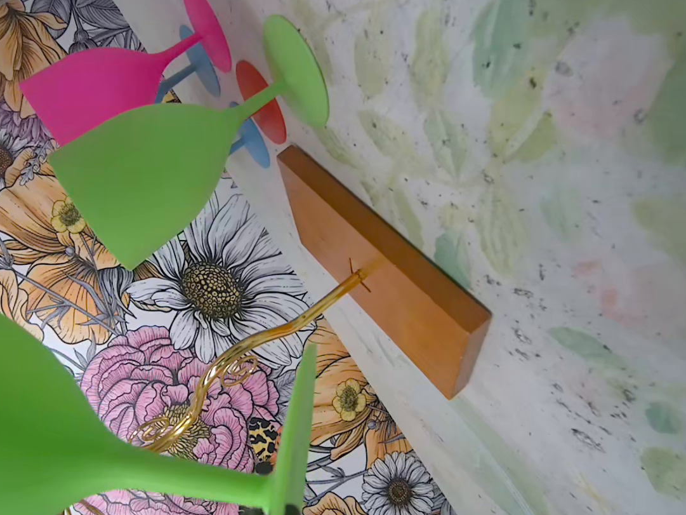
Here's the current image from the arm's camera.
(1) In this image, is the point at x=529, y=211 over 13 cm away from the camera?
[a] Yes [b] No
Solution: a
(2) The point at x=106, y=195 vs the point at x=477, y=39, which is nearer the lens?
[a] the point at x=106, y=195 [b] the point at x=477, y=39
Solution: b
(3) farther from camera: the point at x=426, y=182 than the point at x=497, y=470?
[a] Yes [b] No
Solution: b
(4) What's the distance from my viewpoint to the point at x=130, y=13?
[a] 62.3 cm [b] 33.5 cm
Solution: a
